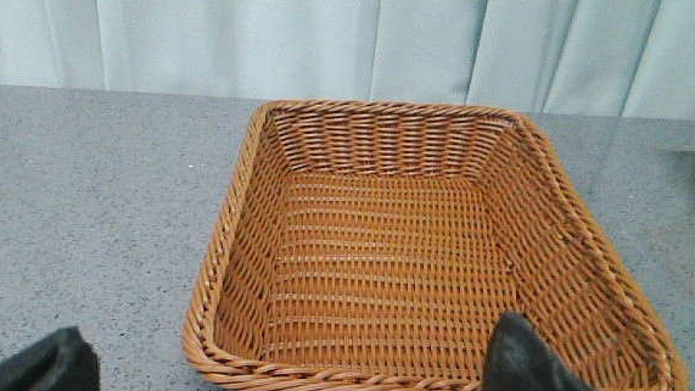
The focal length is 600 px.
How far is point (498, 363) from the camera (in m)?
0.099
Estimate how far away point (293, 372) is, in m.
0.269
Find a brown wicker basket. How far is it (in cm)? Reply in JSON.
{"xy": [403, 380], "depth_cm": 26.9}
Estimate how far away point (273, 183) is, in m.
0.487
